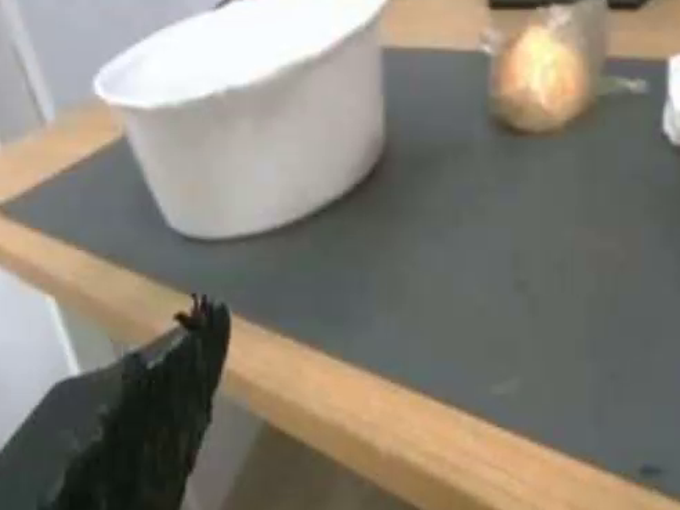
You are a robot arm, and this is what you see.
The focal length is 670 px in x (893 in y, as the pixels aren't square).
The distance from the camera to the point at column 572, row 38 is 52.4 cm.
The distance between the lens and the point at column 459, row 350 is 36.3 cm.
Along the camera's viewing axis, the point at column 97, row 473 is 9.1 cm out.
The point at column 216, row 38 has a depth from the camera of 65.0 cm.
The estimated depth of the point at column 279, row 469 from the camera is 158.7 cm.
